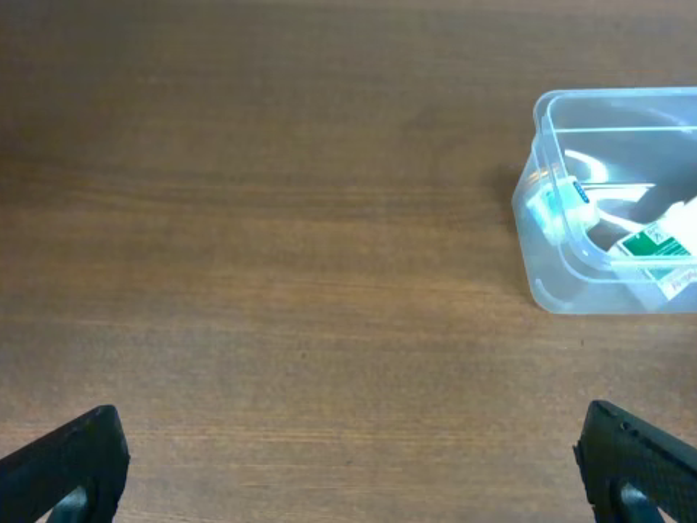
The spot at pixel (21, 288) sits 353 mm from the camera.
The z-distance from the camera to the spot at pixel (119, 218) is 381 mm.
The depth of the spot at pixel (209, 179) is 399 mm.
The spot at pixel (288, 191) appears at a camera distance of 393 mm.
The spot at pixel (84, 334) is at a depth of 336 mm.
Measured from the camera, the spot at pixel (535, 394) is 315 mm away.
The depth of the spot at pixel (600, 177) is 385 mm.
